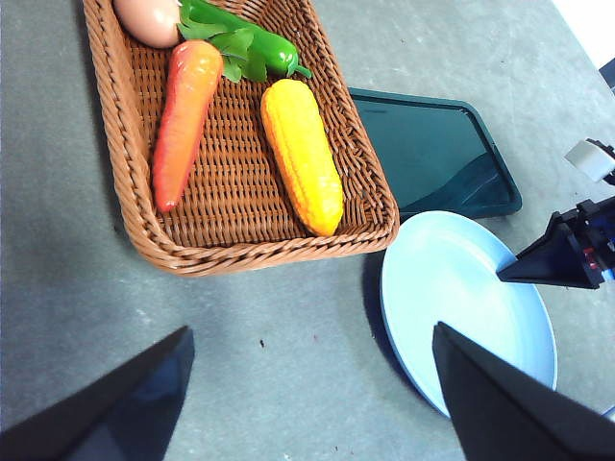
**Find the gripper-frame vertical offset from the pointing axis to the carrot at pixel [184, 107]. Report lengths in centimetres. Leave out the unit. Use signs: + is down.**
-4.5

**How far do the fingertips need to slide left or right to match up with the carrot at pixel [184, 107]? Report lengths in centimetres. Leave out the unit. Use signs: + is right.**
-9.5

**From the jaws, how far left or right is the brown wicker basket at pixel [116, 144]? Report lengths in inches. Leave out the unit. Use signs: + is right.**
-4.5

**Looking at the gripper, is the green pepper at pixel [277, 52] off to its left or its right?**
left

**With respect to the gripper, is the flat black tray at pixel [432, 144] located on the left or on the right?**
right

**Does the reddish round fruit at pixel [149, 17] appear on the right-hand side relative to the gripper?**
No.

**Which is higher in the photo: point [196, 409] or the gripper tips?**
The gripper tips.

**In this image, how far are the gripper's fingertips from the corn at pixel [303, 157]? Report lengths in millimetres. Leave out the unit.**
227

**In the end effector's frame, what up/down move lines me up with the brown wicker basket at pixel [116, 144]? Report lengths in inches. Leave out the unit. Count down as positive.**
-1.2

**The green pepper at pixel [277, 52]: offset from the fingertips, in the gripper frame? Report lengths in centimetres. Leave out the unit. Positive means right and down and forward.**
[-3.3, -8.3, 30.3]

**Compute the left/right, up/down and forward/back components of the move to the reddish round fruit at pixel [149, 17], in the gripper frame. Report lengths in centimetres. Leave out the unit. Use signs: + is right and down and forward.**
[-12.8, -10.7, 26.9]

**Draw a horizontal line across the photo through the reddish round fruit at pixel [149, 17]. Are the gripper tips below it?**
Yes.

